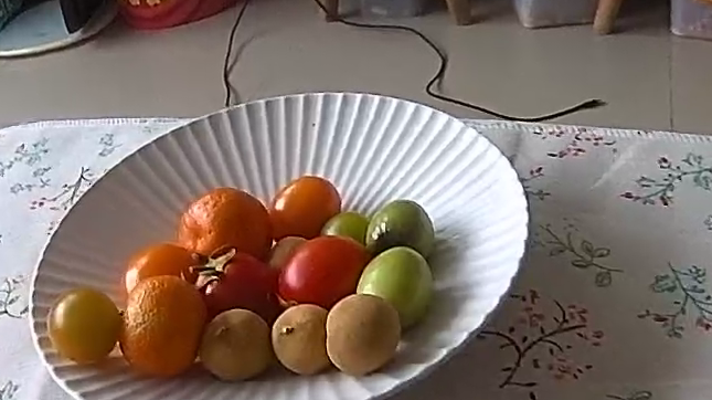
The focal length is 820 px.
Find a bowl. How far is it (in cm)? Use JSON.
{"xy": [379, 150], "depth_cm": 37.9}
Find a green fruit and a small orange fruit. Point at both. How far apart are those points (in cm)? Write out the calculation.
Green fruit: pixel (397, 275), depth ≈ 29.0 cm
Small orange fruit: pixel (165, 311), depth ≈ 27.2 cm
Offset across the image ≈ 8.2 cm
Depth offset = 29.0 − 27.2 = 1.8 cm
Total distance = √(offset across the image² + depth offset²) = √(8.2² + 1.8²) = 8.4 cm
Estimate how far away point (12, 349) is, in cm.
33.8
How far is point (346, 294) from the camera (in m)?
0.301
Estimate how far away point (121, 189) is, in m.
0.357
